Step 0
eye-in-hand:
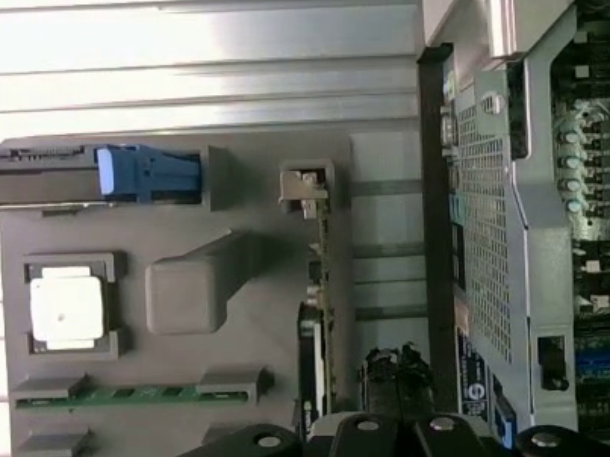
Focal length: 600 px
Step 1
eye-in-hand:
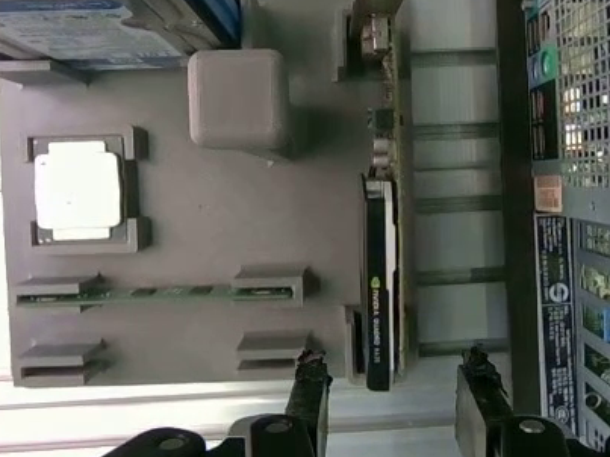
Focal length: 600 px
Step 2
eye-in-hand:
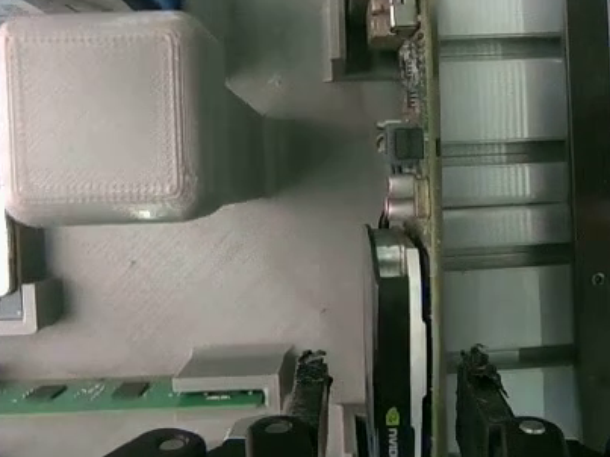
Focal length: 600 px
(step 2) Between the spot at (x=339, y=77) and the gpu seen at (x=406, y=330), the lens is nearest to the gpu seen at (x=406, y=330).
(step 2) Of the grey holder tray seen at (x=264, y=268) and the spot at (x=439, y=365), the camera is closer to the spot at (x=439, y=365).
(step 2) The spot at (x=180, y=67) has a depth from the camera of 3.1 inches.
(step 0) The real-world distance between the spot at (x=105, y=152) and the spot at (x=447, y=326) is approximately 9.1 inches.
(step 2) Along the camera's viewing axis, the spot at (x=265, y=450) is 3.9 inches out.
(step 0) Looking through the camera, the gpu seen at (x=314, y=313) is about 12.4 inches away.
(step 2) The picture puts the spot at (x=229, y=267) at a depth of 8.9 inches.
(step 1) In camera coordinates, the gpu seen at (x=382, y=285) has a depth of 9.7 inches.
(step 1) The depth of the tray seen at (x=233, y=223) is 12.8 inches.
